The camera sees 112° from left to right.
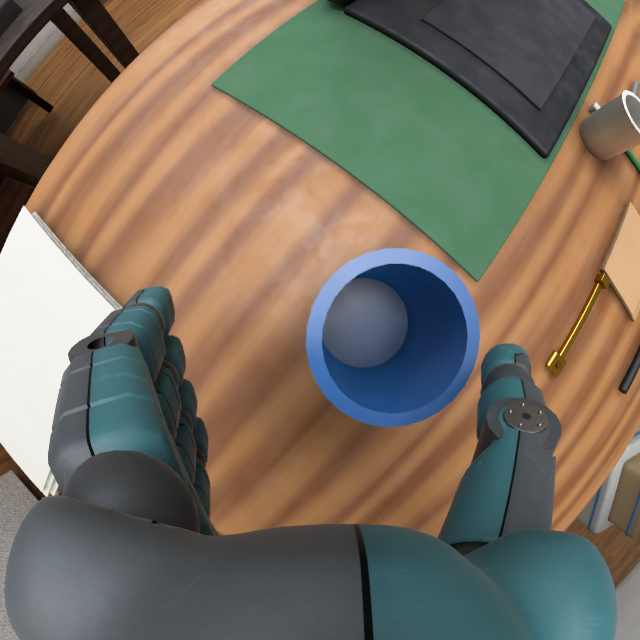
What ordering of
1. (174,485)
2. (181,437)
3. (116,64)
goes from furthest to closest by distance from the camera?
(116,64)
(181,437)
(174,485)

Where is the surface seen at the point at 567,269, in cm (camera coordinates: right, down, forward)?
(28.3, -5.8, 29.8)

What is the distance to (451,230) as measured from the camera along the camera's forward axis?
29.0 cm

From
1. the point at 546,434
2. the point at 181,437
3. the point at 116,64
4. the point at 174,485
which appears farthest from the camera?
the point at 116,64

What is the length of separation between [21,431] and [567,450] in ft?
2.31

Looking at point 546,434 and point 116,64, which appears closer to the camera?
point 546,434

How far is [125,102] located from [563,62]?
0.57m

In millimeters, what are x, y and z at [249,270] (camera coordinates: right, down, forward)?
(-65, -46, 295)

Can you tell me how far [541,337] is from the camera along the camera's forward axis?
0.992ft

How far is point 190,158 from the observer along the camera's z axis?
28.7 cm

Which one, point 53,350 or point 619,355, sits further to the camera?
point 619,355

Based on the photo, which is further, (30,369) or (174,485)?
(30,369)

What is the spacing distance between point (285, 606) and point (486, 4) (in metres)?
0.56

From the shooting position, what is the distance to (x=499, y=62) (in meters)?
0.26

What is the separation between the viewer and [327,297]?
165 millimetres

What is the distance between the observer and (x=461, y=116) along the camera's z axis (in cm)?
28.2

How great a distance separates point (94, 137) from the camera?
0.28 m

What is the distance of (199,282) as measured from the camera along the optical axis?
0.970 ft

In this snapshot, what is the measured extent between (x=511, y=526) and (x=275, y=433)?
267 millimetres

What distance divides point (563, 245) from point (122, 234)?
484 millimetres

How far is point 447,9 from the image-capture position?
256 millimetres

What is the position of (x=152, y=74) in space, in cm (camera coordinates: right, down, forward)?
(-20.1, -29.4, 27.9)

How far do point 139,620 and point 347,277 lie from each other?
0.16 meters
